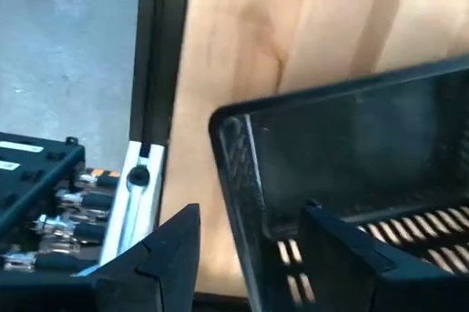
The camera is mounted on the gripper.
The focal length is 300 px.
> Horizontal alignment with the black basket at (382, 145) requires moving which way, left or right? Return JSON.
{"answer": "right"}
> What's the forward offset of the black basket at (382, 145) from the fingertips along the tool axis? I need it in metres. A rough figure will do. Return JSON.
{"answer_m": 0.06}
